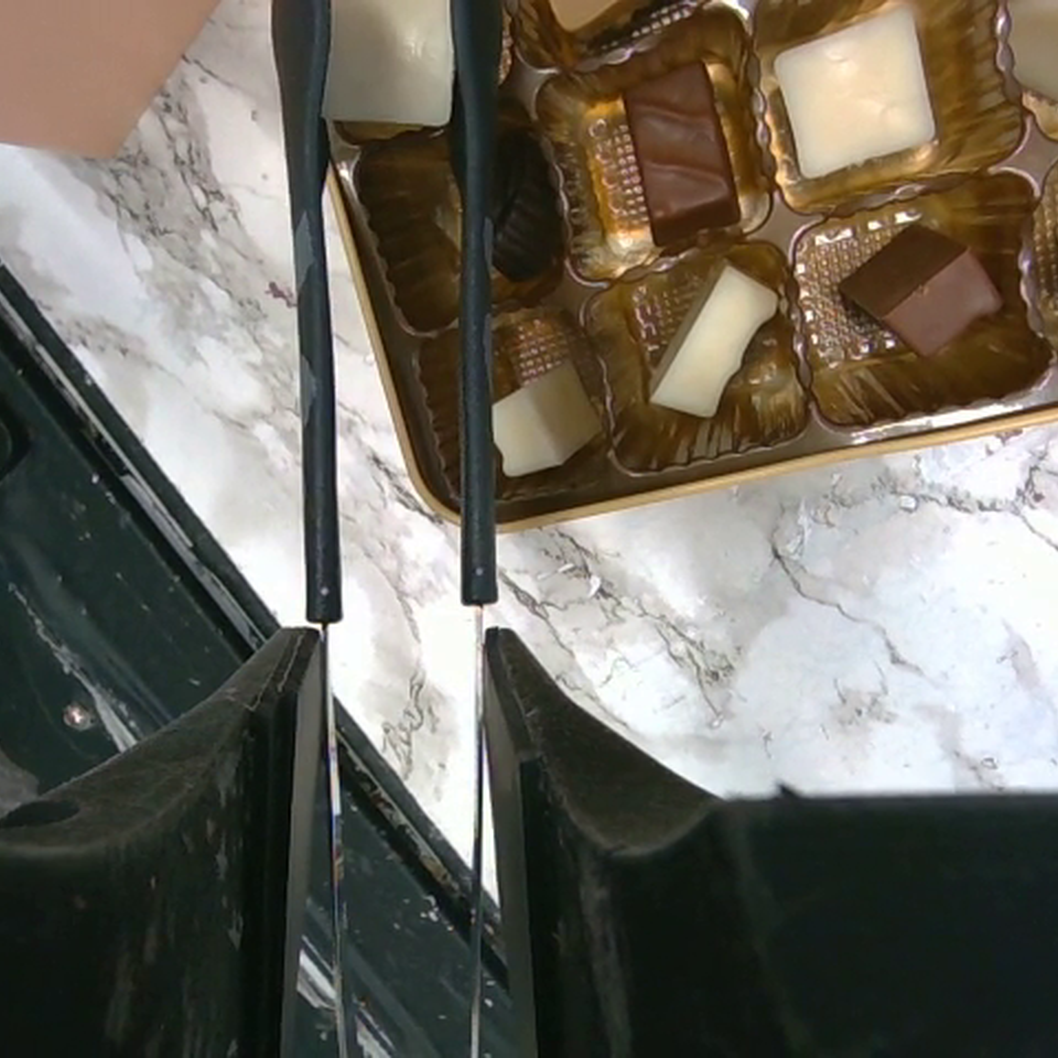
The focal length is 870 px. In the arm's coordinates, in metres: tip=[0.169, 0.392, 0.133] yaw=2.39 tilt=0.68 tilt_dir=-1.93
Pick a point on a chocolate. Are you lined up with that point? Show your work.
Chocolate: at (924, 285)
Where the gripper would land if lowered straight down: (540, 505)
Offset right in the image ≈ 0.088 m
Offset up in the image ≈ 0.060 m
Image right, in the arm's axes = (cos(yaw), sin(yaw)) = (cos(2.39), sin(2.39)) = (-0.731, 0.683)
Image up, in the arm's axes = (-sin(yaw), cos(yaw)) = (-0.683, -0.731)
Move = offset right × image right + offset up × image up = 0.088 × (-0.731, 0.683) + 0.060 × (-0.683, -0.731) = (-0.105, 0.016) m
Target = tip + move = (0.169, 0.392) + (-0.105, 0.016) = (0.064, 0.408) m
Length of the move = √((-0.105)² + 0.016²) = 0.106 m
Lined up (within 0.02 m)? 0.106 ≥ 0.02, so no
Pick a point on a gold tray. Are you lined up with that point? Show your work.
Gold tray: at (825, 391)
Where the gripper would land if lowered straight down: (540, 505)
Offset right in the image ≈ 0.073 m
Offset up in the image ≈ 0.038 m
Image right, in the arm's axes = (cos(yaw), sin(yaw)) = (cos(2.39), sin(2.39)) = (-0.731, 0.683)
Image up, in the arm's axes = (-sin(yaw), cos(yaw)) = (-0.683, -0.731)
Move = offset right × image right + offset up × image up = 0.073 × (-0.731, 0.683) + 0.038 × (-0.683, -0.731) = (-0.079, 0.022) m
Target = tip + move = (0.169, 0.392) + (-0.079, 0.022) = (0.090, 0.414) m
Length of the move = √((-0.079)² + 0.022²) = 0.082 m
Lined up (within 0.02 m)? 0.082 ≥ 0.02, so no
